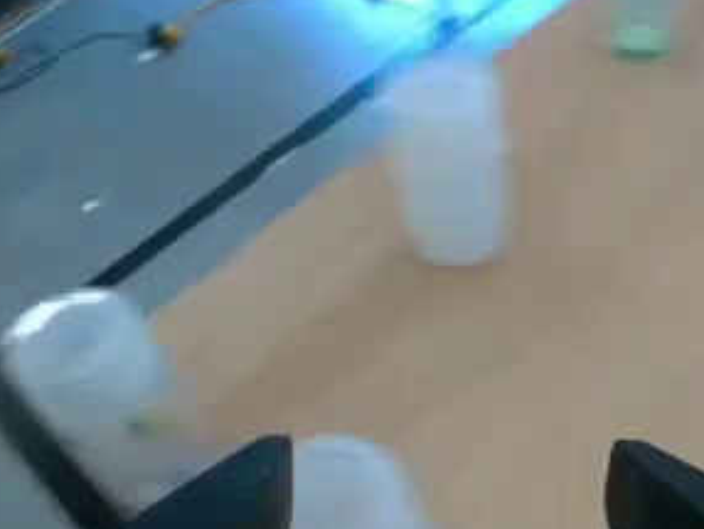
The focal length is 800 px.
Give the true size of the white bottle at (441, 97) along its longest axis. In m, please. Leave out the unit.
0.067
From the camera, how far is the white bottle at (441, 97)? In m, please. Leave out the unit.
0.228
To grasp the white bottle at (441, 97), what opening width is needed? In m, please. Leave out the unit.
0.034
